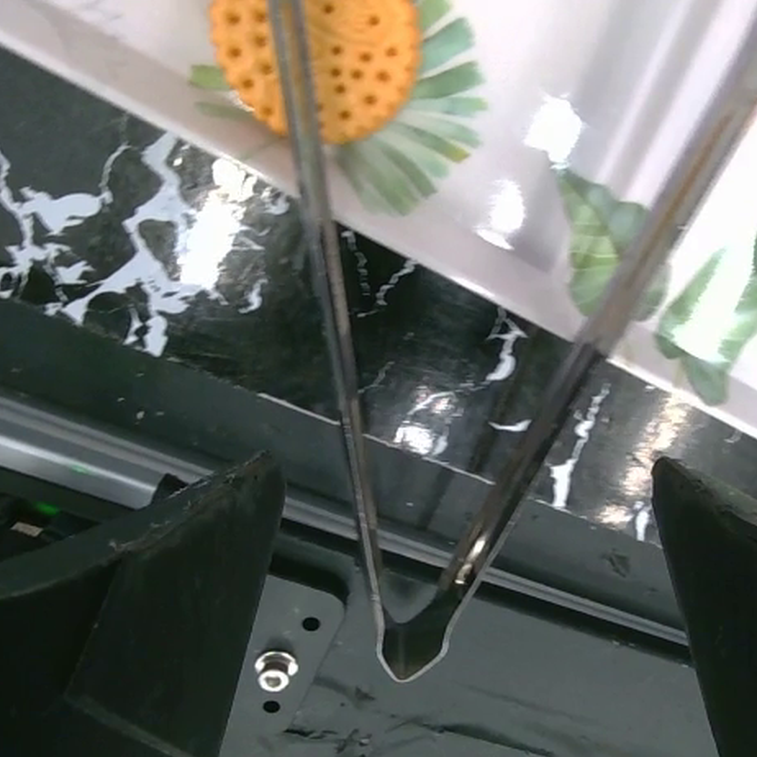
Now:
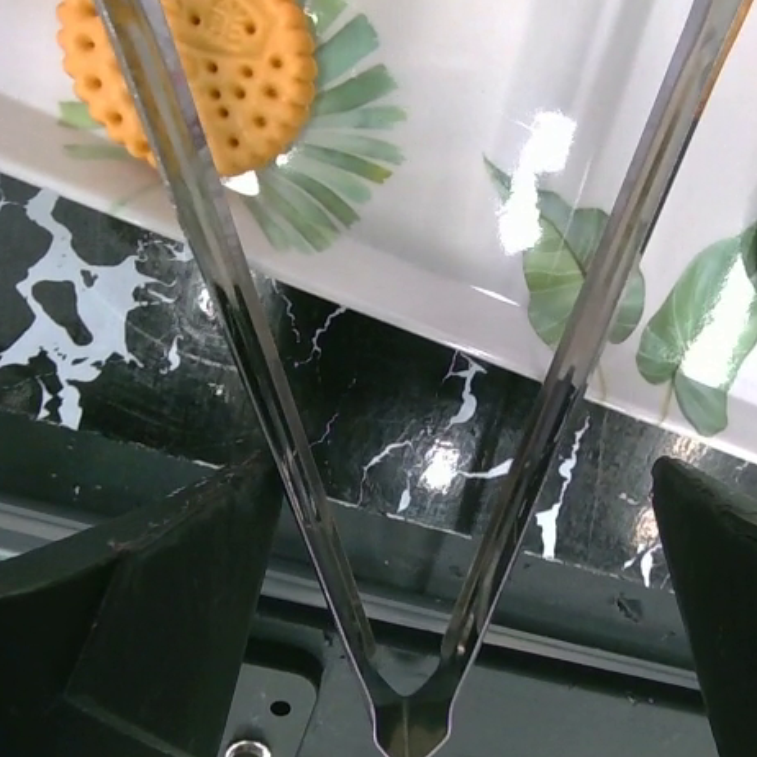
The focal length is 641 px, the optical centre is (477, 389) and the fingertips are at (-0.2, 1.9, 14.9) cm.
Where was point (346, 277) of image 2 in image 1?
[423, 240]
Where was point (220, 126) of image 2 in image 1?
[335, 101]
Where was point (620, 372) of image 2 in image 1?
[641, 345]
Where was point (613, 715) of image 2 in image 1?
[597, 655]
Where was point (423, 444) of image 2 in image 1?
[463, 396]
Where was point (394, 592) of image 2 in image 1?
[409, 531]
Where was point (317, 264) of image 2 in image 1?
[395, 224]
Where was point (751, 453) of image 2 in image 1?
[744, 423]
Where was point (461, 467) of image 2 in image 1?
[492, 419]
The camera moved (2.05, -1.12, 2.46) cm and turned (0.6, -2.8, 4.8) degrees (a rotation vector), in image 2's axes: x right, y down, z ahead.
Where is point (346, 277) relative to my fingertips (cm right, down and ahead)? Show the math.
Same point in image 1: (423, 240)
Lens distortion: small
With the camera's turn undone = (423, 240) rotated by (-0.6, 2.8, -4.8) degrees = (443, 251)
Parallax in x = 443 − 346 = 97 px
Pixels from centre = 443 − 477 = -34 px
Depth = (focal length × move right − pixels from centre × move ahead) ÷ parallax = (641 × 2.05 − (-34) × 2.46) ÷ 97 = (1314.05 − (-83.64)) ÷ 97 = 1397.69 ÷ 97 = 14.4 cm
Right of the camera = (x − centre x) × depth ÷ focal length = (346 − 477) × 14.4 ÷ 641 = -2.9 cm
Down from the camera = (y − centre y) × depth ÷ focal length = (277 − 389) × 14.4 ÷ 641 = -2.5 cm
From the fingertips = (right, down, depth) − fingertips = (-2.9, -2.5, 14.4) − (-0.2, 1.9, 14.9) = (-2.7, -4.4, -0.5) cm
Would closing now pinch that exact spot? no
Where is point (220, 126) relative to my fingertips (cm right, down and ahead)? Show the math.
Same point in image 1: (335, 101)
Lens distortion: small
With the camera's turn undone = (335, 101) rotated by (-0.6, 2.8, -4.8) degrees = (345, 123)
Parallax in x = 345 − 220 = 125 px
Pixels from centre = 345 − 477 = -132 px
Depth = (focal length × move right − pixels from centre × move ahead) ÷ parallax = (641 × 2.05 − (-132) × 2.46) ÷ 125 = (1314.05 − (-324.72)) ÷ 125 = 1638.77 ÷ 125 = 13.1 cm
Right of the camera = (x − centre x) × depth ÷ focal length = (220 − 477) × 13.1 ÷ 641 = -5.3 cm
Down from the camera = (y − centre y) × depth ÷ focal length = (126 − 389) × 13.1 ÷ 641 = -5.4 cm
From the fingertips = (right, down, depth) − fingertips = (-5.3, -5.4, 13.1) − (-0.2, 1.9, 14.9) = (-5.1, -7.3, -1.8) cm
Would closing now pinch that exact spot? no
